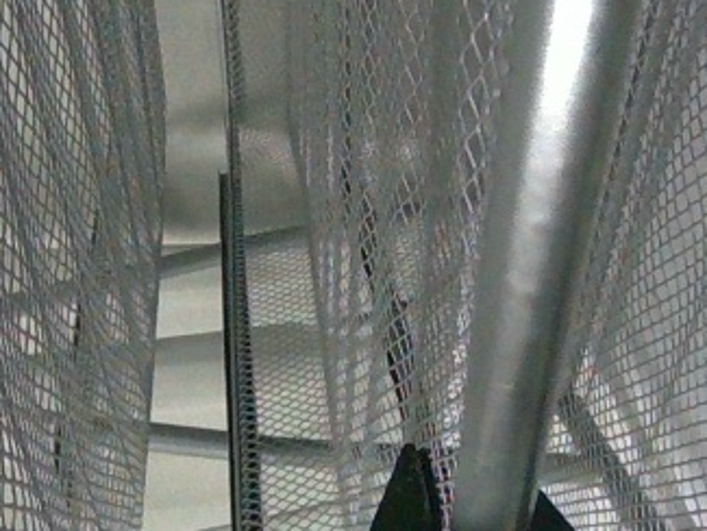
camera to point [538, 268] distance pls
(in centimeters) Leave out the unit. -> 6.4
Work out how far point [544, 25] is from the camera's viewpoint. (in centimeters) Leave out the unit. -> 6.0
distance from the silver frame tube near [566, 127] to point [438, 501], in centimeters? Leave out the unit. -> 3.9
Find the real distance, not the image one, between point [486, 325] and point [499, 297]. (in centimeters) Leave out the unit. -> 0.3
What is the direct line distance between point [538, 268] and point [544, 25], in centimeters? Leave out the unit. -> 1.7
Could you estimate how far the silver frame tube near [566, 127] is from the camera, in centimeters? Leave out the unit. -> 6.1
